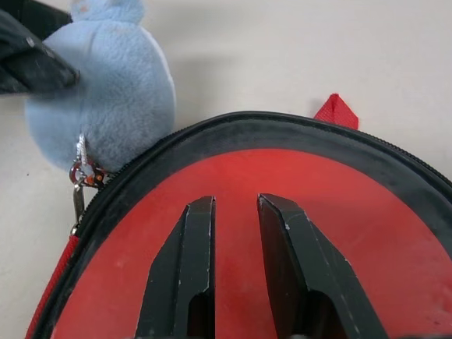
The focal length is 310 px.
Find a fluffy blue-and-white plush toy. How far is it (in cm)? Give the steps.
Pixel: (120, 107)
Endpoints: (68, 25), (126, 162)
Size in pixels = √((126 - 68)² + (162 - 25)²) = 149 px
Actual size ≈ 6.8 cm
Distance = focal length × actual size / size in pixels = 310 × 6.8 / 149 = 14.1 cm
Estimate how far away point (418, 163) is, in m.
0.13
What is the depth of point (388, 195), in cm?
12.8
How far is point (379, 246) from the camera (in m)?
0.12
